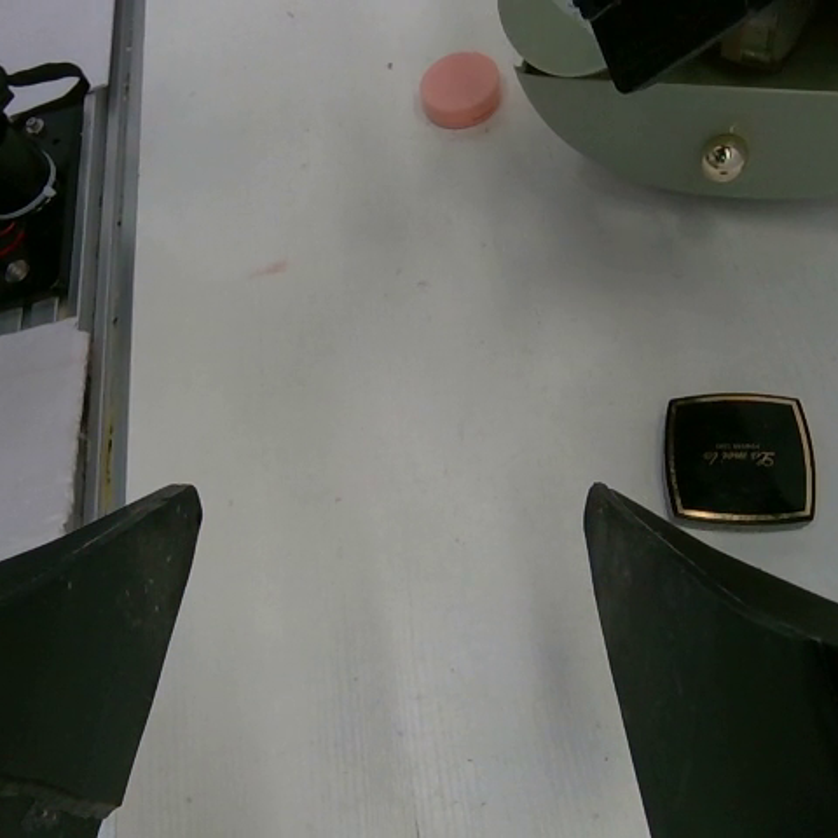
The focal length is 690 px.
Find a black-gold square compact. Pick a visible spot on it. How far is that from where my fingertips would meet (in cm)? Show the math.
Where the fingertips would meet: at (390, 505), depth ≈ 14.9 cm
Black-gold square compact: at (739, 454), depth ≈ 32.7 cm
Forward = object depth - fingertip depth = 32.7 - 14.9 = 17.8 cm
Right of the fingertips ≈ 16.0 cm
Down from the fingertips ≈ -0.4 cm
Total distance = sqrt(forward^2 + right^2 + down^2) = sqrt(17.8^2 + 16.0^2 + (-0.4)^2) = 23.9 cm
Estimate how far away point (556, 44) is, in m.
0.329
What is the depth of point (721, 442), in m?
0.331
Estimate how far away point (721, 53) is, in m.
0.391
